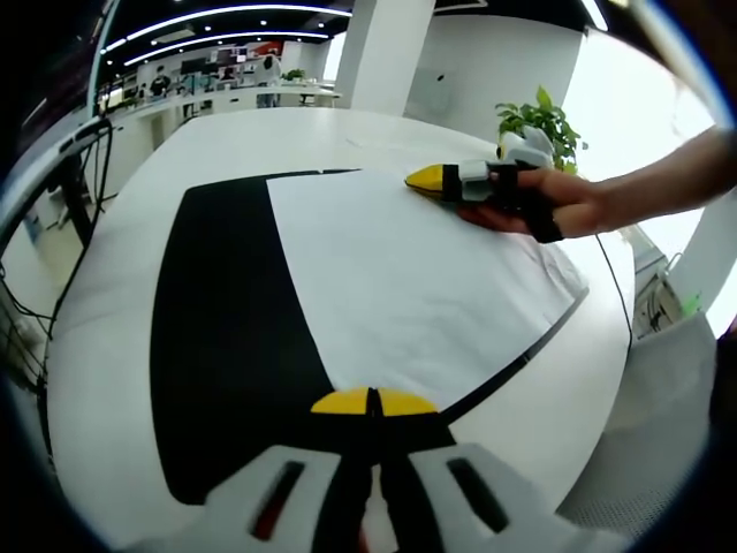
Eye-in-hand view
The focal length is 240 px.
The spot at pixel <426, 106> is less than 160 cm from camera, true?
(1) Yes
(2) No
2

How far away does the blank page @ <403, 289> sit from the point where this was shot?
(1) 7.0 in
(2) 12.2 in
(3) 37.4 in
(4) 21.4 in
1

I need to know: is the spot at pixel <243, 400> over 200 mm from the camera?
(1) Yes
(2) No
2

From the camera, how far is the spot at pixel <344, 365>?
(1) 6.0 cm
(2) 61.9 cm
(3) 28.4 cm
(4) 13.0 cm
4

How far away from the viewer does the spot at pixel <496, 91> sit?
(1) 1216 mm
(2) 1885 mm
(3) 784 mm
2

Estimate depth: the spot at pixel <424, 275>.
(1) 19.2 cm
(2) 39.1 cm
1

